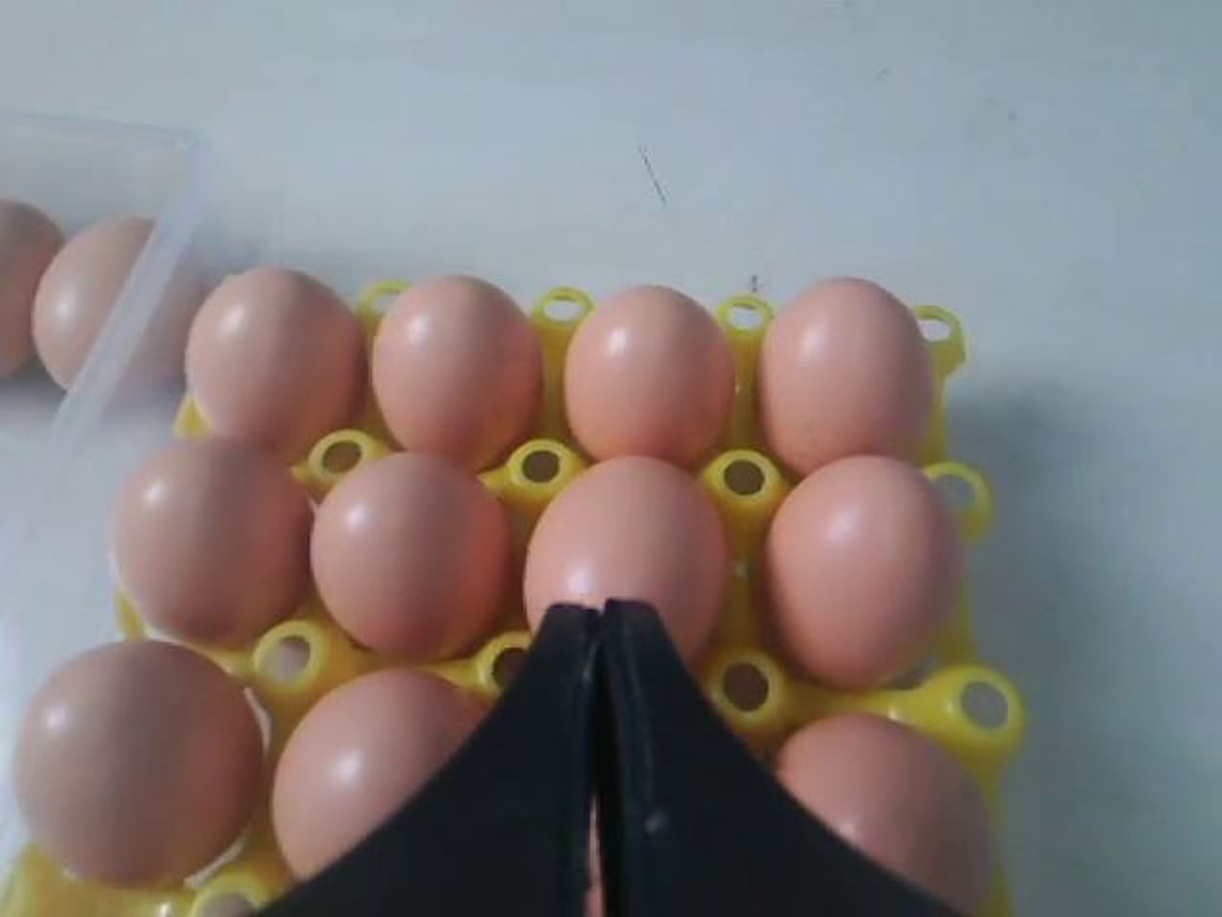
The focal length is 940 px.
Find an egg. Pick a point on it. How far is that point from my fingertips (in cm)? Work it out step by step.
Where the fingertips would meet: at (603, 668), depth ~ 12.0 cm
Egg: at (631, 530), depth ~ 18.9 cm
Forward = object depth - fingertip depth = 18.9 - 12.0 = 6.9 cm
Right of the fingertips ~ 0.5 cm
Down from the fingertips ~ -0.9 cm
Total distance = sqrt(forward**2 + right**2 + down**2) = sqrt(6.9**2 + 0.5**2 + (-0.9)**2) = 7.0 cm
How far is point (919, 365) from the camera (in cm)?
21.6
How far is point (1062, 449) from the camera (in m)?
0.273
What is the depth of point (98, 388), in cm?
22.8
